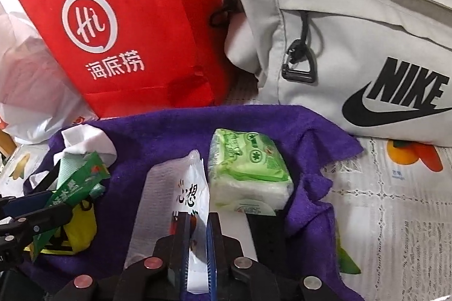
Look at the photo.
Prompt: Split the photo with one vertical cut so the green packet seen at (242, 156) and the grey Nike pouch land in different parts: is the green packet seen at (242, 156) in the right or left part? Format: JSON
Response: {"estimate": "left"}

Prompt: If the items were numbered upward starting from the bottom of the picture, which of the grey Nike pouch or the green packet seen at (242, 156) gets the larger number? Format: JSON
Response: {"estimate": "the grey Nike pouch"}

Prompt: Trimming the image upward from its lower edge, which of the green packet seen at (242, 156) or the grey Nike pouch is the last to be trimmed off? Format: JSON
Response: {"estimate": "the grey Nike pouch"}

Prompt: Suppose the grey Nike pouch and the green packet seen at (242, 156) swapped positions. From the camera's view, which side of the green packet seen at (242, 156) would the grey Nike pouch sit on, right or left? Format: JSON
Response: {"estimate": "left"}

